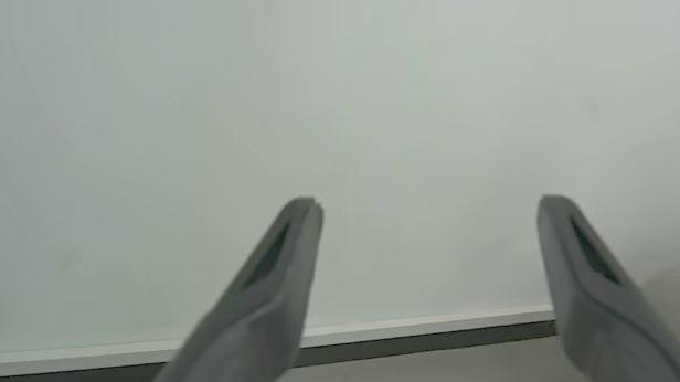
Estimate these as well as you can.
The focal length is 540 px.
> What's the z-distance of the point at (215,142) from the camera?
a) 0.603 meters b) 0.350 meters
a
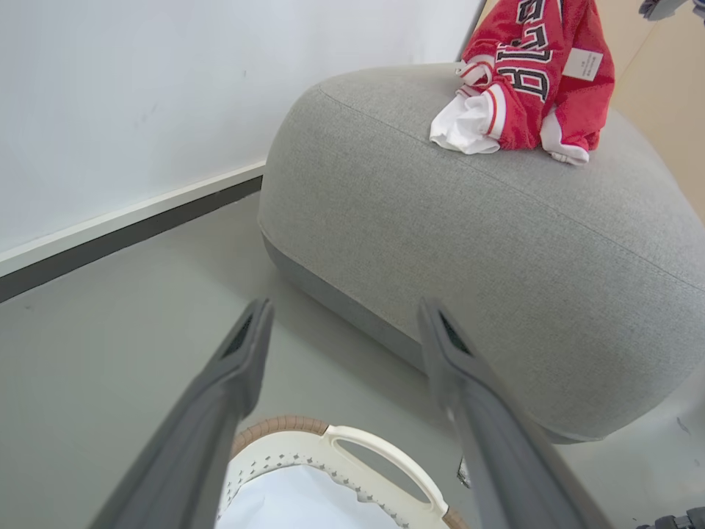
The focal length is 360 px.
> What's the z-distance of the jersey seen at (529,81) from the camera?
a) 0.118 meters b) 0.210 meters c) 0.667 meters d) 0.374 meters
d
